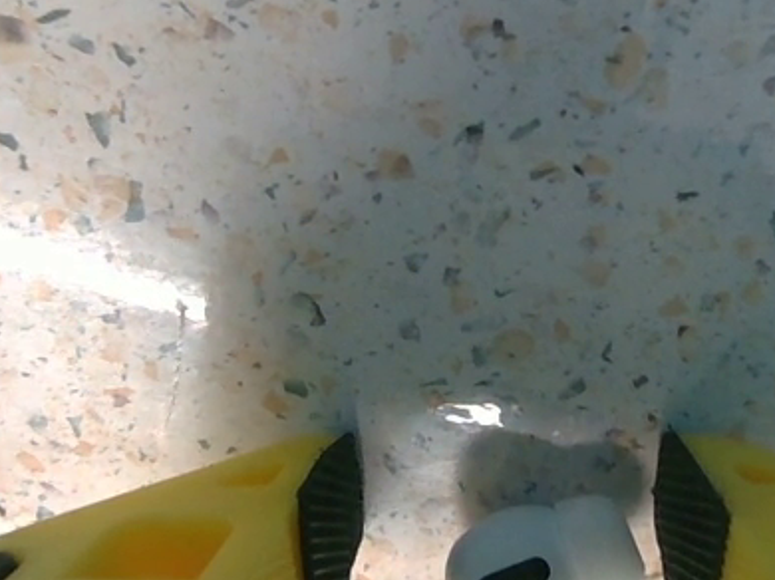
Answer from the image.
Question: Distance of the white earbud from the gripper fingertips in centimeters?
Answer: 1.2

